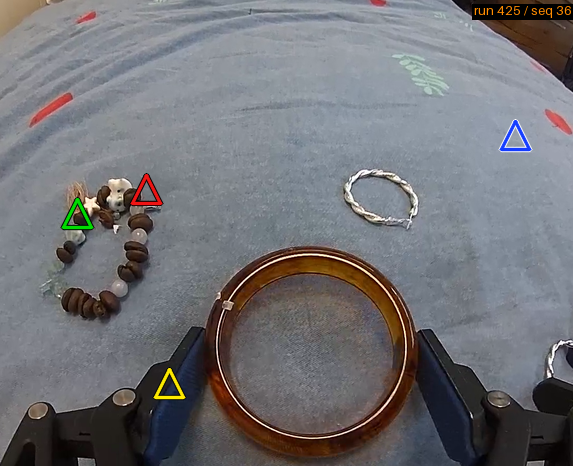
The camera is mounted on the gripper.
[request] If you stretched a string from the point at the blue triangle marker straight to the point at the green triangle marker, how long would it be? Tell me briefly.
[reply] About 0.34 meters.
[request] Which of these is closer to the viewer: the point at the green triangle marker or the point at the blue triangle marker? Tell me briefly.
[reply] It's the point at the green triangle marker.
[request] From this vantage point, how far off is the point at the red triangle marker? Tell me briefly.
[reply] The point at the red triangle marker sits about 0.16 meters away.
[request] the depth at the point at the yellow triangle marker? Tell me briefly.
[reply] Around 0.08 meters.
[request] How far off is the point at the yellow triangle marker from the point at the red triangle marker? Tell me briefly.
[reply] The distance is about 0.11 meters.
